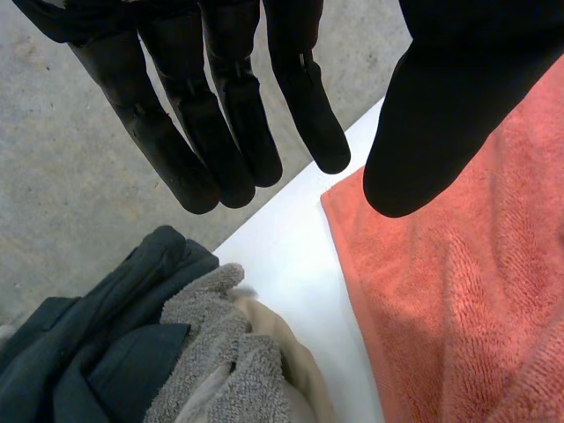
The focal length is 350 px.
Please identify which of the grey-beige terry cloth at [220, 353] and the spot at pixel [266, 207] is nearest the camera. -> the grey-beige terry cloth at [220, 353]
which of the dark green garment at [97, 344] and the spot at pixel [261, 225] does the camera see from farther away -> the spot at pixel [261, 225]
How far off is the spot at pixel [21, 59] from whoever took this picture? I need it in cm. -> 47.6 centimetres
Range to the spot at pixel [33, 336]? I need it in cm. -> 35.7 centimetres
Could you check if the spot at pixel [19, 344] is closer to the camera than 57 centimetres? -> yes
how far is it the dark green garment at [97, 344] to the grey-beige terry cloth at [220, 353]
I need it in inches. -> 3.4 inches
